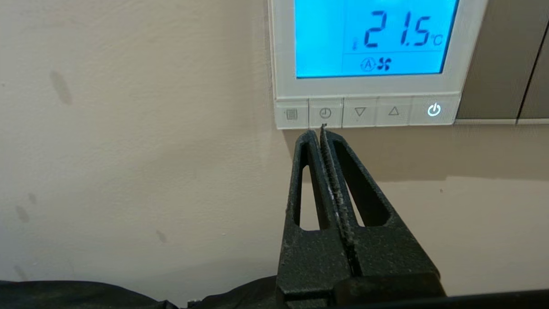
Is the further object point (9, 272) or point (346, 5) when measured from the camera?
point (9, 272)

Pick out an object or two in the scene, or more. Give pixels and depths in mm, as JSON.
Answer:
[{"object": "lit power key", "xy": [433, 109], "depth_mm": 130}, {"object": "buttons", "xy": [360, 112], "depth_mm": 133}]

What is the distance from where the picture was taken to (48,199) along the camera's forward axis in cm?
19.5

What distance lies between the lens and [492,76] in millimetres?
124

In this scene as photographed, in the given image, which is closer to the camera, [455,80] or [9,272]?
[455,80]

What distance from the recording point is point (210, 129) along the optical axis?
0.16 meters

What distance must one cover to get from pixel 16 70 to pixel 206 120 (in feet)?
0.33

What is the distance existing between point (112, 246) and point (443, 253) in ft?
0.77

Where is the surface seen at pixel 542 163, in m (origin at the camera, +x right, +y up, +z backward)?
(0.150, -0.005, -0.159)

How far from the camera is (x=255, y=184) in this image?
7.05 inches

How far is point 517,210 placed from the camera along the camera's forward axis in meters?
0.18

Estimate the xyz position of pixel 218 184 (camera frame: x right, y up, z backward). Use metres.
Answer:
(-0.034, -0.018, -0.180)

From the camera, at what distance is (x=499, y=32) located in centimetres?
11.6

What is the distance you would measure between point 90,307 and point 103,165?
0.10 meters

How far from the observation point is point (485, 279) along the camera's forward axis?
0.674 feet

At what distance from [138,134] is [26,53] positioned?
0.214 ft

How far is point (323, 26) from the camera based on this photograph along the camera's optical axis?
0.383ft

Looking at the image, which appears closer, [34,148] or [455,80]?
[455,80]
